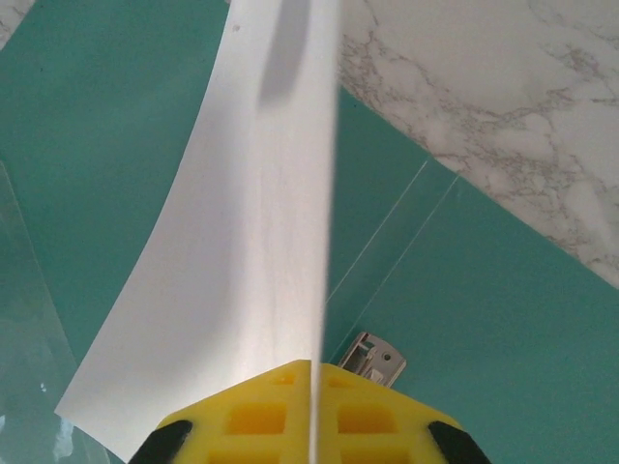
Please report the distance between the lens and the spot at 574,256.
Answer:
22.6 cm
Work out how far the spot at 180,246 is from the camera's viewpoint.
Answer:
21.3 cm
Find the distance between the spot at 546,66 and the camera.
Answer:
22.9 cm
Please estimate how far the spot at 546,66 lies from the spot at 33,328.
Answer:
33.7 cm
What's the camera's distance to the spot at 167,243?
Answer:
21.4 cm
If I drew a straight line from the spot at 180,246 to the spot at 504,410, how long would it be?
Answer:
21.0 cm
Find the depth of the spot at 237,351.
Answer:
20.8 cm
